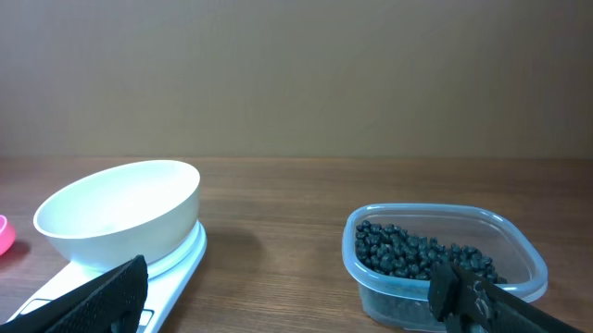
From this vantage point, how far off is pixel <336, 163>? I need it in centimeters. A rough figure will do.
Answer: Approx. 60 centimeters
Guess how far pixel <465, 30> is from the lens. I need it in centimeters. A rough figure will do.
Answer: Approx. 49 centimeters
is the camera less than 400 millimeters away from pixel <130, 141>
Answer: No
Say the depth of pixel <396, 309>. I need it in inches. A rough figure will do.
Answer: Approx. 10 inches
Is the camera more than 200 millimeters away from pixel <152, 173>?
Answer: Yes
